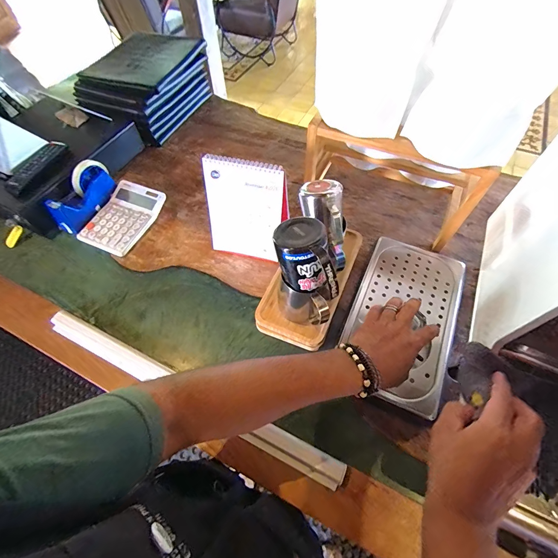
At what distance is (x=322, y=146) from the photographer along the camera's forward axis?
0.668 metres

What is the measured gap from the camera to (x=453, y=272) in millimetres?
599

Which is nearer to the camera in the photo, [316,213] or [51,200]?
[316,213]

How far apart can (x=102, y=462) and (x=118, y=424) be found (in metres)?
0.030

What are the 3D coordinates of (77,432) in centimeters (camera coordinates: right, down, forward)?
(-16.7, 12.8, 25.3)

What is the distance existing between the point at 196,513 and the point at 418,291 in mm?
494

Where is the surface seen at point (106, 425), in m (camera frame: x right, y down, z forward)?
(-0.151, 0.128, 0.267)

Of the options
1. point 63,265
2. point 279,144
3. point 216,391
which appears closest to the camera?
point 216,391

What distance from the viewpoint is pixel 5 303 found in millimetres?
652

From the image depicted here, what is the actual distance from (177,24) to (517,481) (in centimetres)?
291.5

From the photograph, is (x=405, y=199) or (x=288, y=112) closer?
(x=405, y=199)

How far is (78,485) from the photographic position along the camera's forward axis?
234 millimetres

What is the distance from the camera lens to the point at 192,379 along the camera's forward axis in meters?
0.333

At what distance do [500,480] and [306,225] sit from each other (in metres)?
0.348

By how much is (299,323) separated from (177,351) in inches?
9.42

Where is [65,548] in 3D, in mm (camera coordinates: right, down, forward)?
(-133, 169, 191)

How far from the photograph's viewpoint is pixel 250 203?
0.584 m

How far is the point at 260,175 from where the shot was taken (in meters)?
0.534

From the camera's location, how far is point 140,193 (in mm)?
794

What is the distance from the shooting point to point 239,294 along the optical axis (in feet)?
2.113

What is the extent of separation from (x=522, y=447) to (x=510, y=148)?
1.382 ft

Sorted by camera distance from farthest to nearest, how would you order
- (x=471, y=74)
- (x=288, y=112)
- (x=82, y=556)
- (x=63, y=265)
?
(x=288, y=112) > (x=63, y=265) > (x=471, y=74) > (x=82, y=556)

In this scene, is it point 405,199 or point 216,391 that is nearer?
point 216,391
